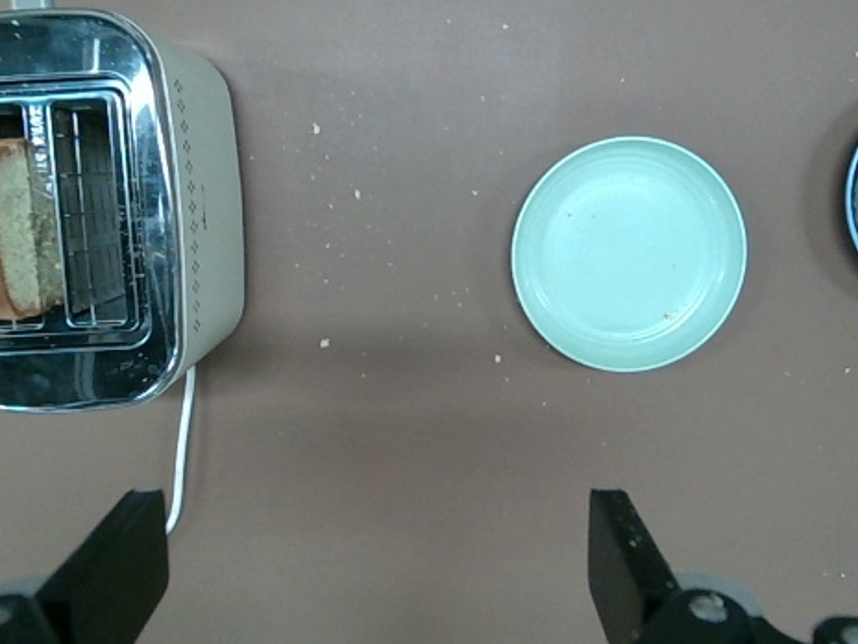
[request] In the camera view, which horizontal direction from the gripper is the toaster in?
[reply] left
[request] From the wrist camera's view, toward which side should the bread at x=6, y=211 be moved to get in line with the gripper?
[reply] right
